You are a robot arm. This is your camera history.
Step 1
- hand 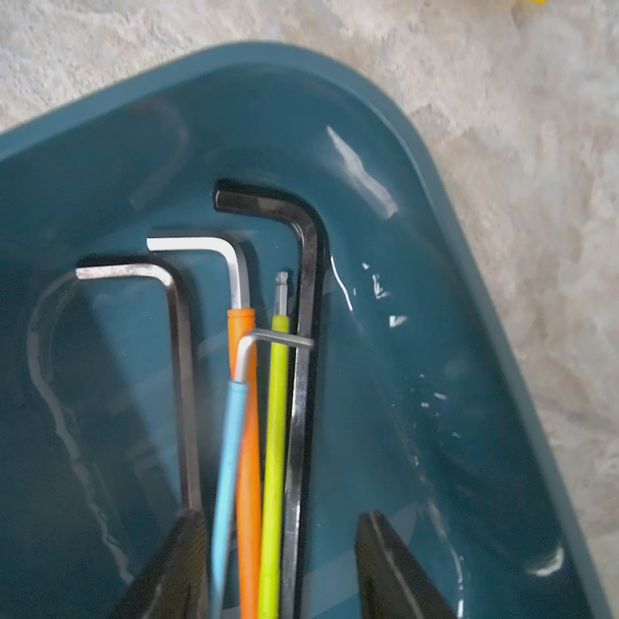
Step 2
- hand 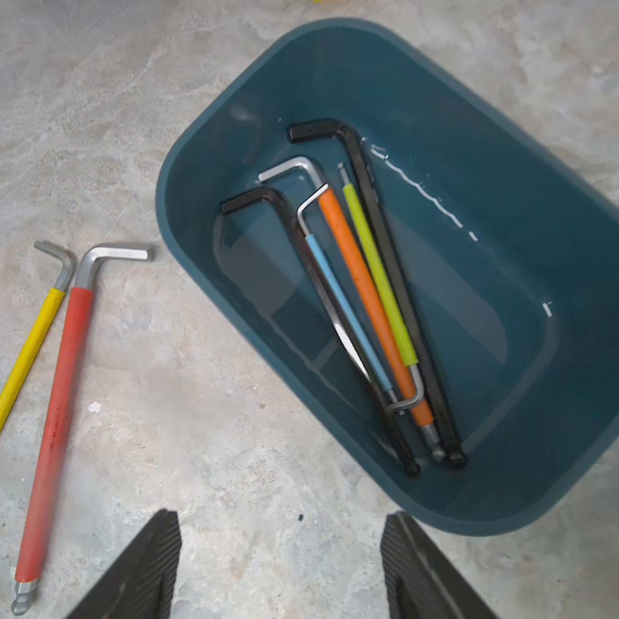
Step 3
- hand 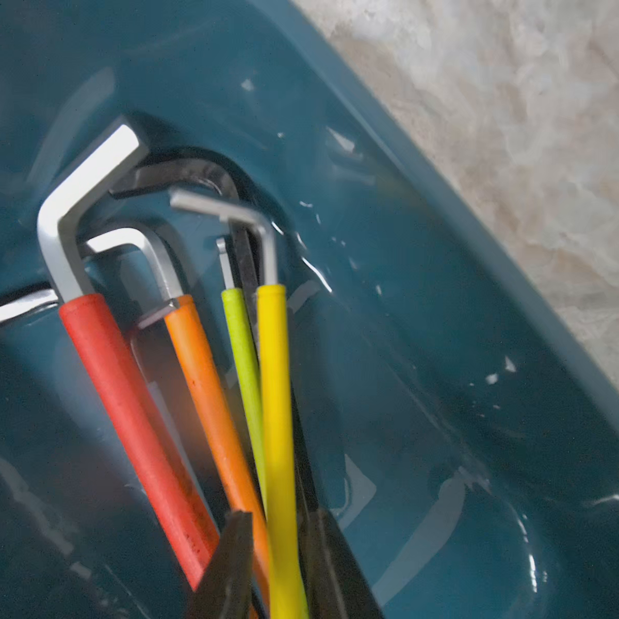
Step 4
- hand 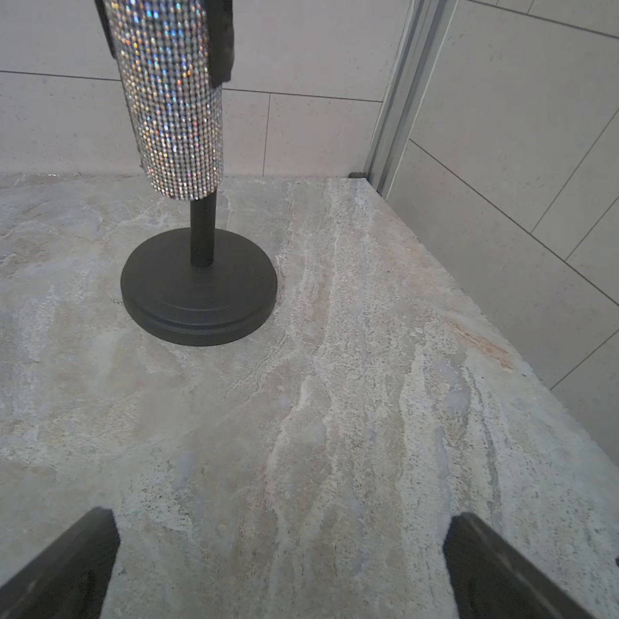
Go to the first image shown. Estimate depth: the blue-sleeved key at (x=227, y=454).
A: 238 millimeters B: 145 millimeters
B
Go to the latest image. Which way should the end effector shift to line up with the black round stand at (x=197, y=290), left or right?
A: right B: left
B
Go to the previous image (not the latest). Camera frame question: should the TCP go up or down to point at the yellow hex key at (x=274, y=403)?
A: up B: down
A
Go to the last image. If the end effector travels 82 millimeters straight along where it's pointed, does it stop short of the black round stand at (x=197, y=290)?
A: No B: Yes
B
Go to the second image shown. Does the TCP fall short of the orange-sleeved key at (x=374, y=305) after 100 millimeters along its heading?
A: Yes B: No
A
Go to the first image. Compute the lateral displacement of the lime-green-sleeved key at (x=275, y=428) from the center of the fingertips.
Left by 3 millimeters.
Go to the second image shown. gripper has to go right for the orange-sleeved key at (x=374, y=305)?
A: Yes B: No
A
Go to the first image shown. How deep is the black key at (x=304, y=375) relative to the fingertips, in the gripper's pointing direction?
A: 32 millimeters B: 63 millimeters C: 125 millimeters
B
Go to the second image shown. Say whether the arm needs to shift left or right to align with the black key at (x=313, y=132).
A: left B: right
B
